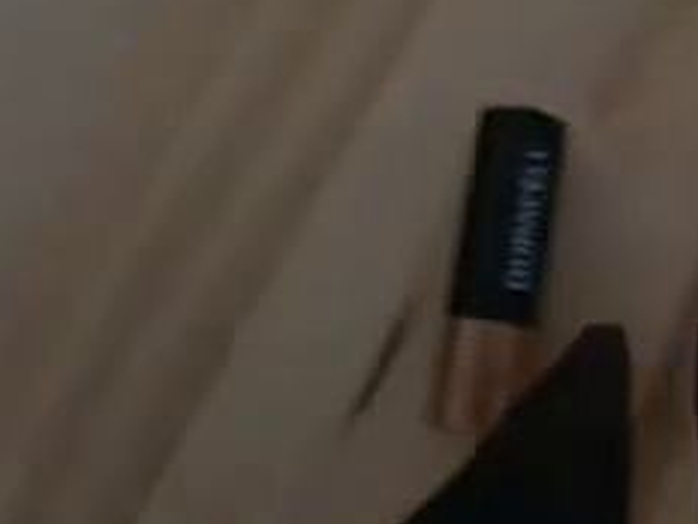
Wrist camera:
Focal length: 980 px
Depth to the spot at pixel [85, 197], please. It's 16.5 cm away.
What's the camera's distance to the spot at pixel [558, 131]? The spot at pixel [558, 131] sits about 13.8 cm away.
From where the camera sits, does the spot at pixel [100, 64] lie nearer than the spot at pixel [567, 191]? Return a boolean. false
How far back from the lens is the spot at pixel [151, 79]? The spot at pixel [151, 79] sits about 16.6 cm away.
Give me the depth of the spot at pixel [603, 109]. Maybe 14.7 cm.
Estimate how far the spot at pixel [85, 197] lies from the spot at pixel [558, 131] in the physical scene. Roughly 7.5 cm in a straight line.
